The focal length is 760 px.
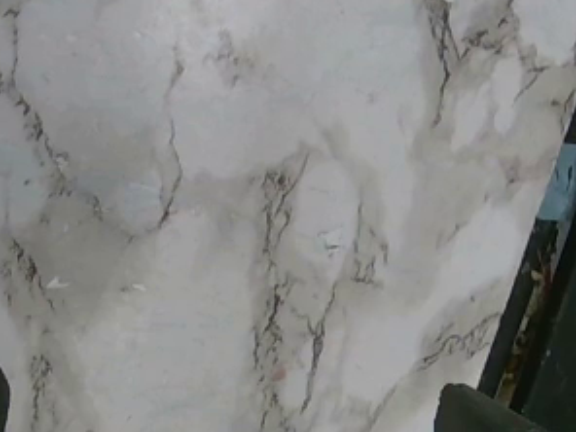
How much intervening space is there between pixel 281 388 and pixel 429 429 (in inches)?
2.80

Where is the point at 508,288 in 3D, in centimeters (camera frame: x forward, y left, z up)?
(30.6, -8.7, -2.9)

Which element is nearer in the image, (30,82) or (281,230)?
(30,82)

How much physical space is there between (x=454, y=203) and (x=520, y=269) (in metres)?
0.051

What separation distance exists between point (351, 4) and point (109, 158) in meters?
0.095

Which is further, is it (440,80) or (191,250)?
(440,80)

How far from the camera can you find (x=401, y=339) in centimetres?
28.5

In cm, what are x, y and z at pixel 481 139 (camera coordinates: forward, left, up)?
(29.1, -7.1, 2.7)

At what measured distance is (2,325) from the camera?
0.218 m

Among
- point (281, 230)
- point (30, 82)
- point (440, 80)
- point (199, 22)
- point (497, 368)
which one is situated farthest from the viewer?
point (497, 368)

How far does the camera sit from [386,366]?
28.4 centimetres

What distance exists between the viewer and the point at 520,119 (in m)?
0.298

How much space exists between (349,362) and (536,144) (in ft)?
0.366

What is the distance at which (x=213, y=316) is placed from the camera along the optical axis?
0.249m

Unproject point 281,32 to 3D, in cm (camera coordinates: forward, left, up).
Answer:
(24.9, 0.3, 5.7)

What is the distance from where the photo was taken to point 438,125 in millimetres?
281

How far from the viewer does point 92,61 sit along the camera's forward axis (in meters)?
0.223

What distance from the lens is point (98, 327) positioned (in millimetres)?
231

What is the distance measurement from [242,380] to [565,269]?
0.155 m

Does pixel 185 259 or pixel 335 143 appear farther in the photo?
pixel 335 143

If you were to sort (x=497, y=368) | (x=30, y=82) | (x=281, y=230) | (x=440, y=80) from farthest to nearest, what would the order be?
(x=497, y=368) → (x=440, y=80) → (x=281, y=230) → (x=30, y=82)

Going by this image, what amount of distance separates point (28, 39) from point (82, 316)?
0.081 meters

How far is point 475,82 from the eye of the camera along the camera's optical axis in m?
0.287
